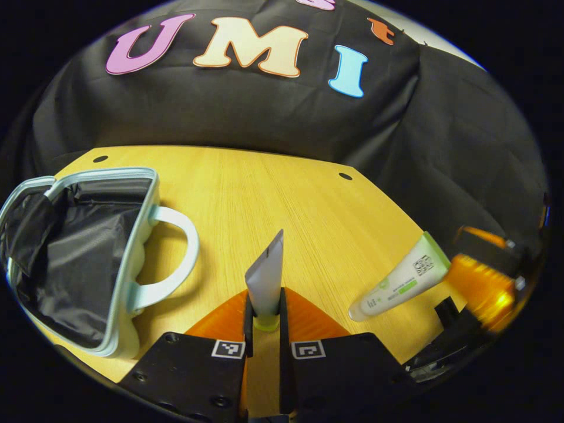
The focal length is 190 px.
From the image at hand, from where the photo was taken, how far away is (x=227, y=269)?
0.219 metres

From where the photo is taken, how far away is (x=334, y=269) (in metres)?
0.263

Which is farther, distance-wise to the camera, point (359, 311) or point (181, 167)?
point (181, 167)

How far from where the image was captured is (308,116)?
1.865 feet

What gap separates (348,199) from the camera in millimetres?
477

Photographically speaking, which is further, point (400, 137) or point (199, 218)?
point (400, 137)

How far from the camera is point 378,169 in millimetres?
764

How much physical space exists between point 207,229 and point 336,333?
0.790 ft

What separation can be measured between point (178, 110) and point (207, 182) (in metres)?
0.329

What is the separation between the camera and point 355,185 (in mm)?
584

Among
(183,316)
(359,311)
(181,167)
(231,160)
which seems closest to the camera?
(183,316)

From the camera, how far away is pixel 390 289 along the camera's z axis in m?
0.156

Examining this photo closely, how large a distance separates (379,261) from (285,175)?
0.333 m

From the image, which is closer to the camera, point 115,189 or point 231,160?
point 115,189

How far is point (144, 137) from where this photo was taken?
0.453m

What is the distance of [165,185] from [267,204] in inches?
8.50

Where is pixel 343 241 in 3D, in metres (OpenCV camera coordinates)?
(0.112, 0.062, 0.324)

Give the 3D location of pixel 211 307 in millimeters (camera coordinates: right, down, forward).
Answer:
(-75, 119, 169)

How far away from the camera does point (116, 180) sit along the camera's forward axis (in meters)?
0.211

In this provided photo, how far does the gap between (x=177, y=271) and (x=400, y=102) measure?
0.987m

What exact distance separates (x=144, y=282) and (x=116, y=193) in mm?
180

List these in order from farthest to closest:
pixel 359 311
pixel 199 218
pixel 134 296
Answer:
pixel 199 218 → pixel 359 311 → pixel 134 296

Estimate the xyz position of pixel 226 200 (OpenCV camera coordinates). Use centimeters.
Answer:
(-10.3, -2.3, 33.9)
